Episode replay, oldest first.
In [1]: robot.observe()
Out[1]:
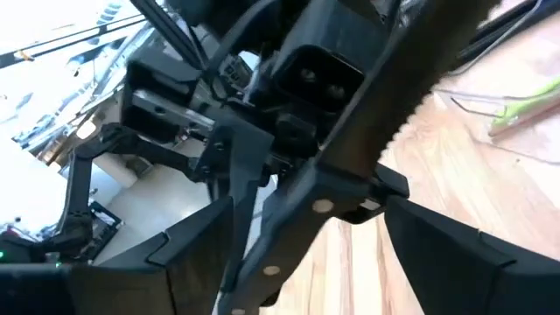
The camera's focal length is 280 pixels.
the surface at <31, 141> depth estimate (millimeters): 4713
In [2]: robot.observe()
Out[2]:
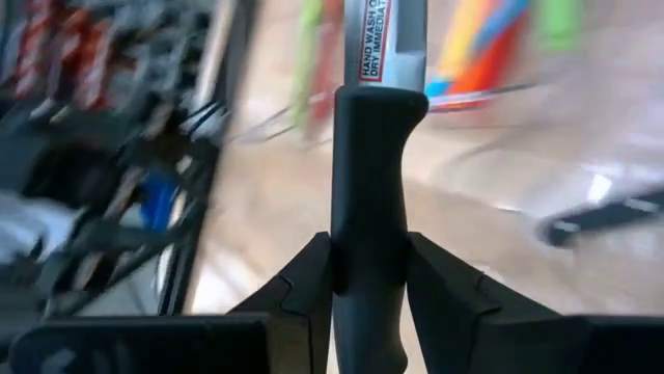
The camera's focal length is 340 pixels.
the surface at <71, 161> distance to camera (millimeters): 255
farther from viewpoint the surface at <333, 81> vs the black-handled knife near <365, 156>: surface at <333, 81>
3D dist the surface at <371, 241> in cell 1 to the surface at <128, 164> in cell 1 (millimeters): 6705
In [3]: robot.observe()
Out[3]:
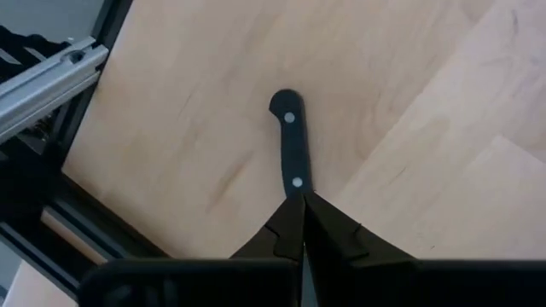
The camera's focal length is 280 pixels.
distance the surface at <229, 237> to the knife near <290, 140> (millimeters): 86
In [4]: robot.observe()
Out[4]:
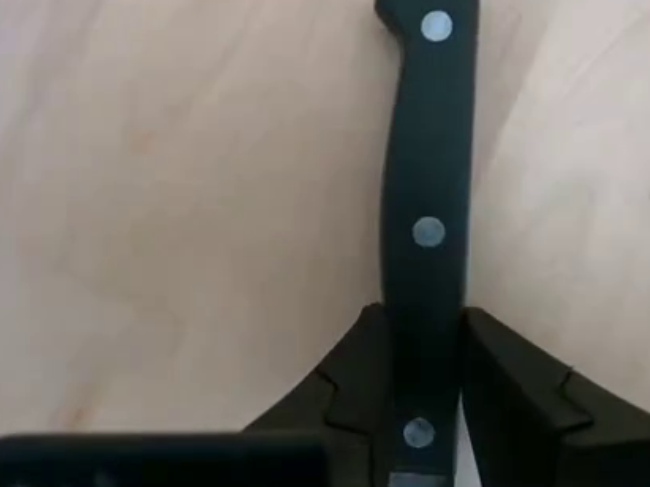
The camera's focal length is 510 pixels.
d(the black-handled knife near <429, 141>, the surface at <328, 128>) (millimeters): 17
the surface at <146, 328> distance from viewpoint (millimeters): 91
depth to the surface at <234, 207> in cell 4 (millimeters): 87
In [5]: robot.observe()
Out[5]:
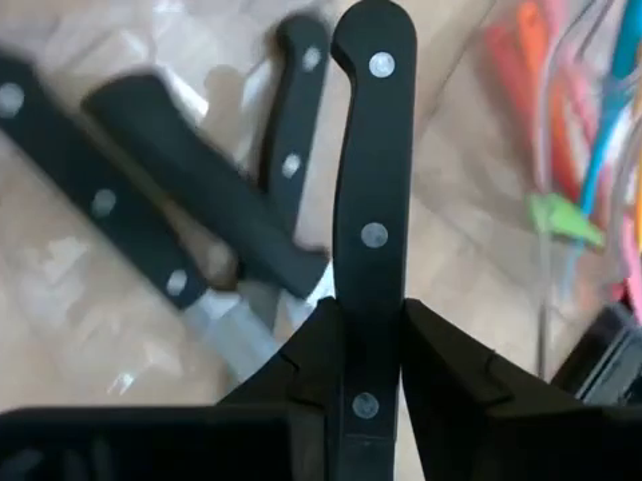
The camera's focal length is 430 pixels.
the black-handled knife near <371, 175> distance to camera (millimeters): 98
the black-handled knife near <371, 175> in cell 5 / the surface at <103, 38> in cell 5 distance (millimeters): 109
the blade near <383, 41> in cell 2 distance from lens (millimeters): 83
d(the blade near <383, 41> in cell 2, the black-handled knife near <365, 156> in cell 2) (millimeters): 29
